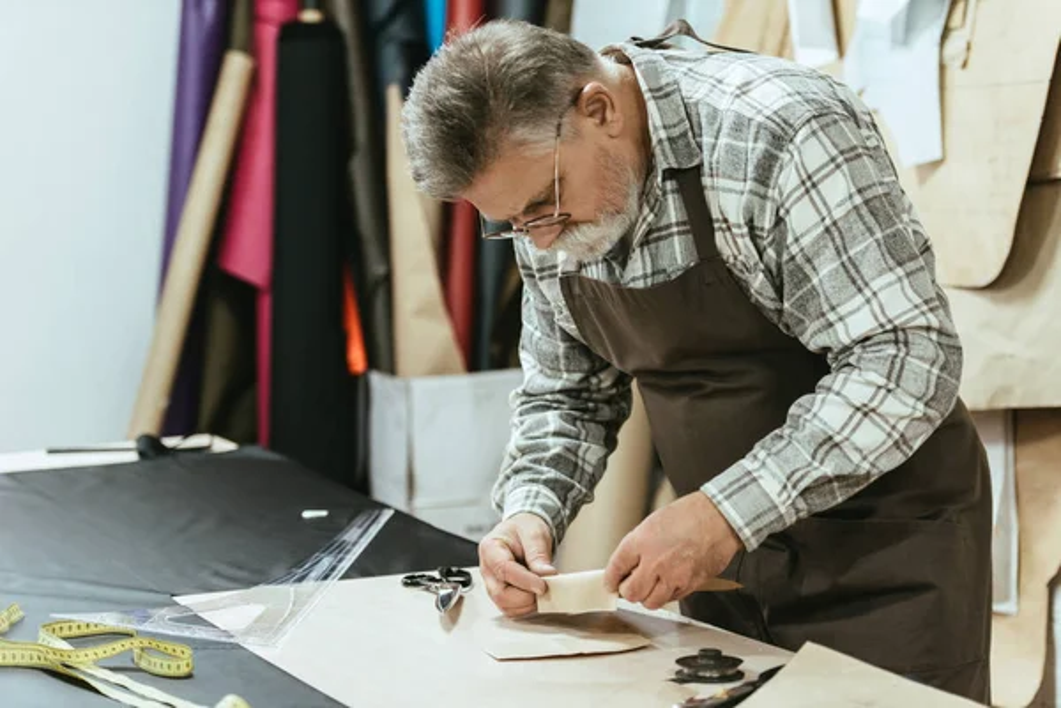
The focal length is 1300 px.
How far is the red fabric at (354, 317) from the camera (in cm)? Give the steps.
Edges: (347, 270), (358, 376)
Actual span ≈ 28.3 cm
Span in pixels = √((358 − 347)² + (376 − 270)²) = 107 px
Distance from the camera = focal length × actual span / span in pixels = 1300 × 28.3 / 107 = 343.8 cm
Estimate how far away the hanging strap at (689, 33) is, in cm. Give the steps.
Edges: (636, 46), (751, 51)
Actual span ≈ 14.7 cm
Span in pixels = √((751 − 636)² + (51 − 46)²) = 115 px
Distance from the camera = focal length × actual span / span in pixels = 1300 × 14.7 / 115 = 166.2 cm
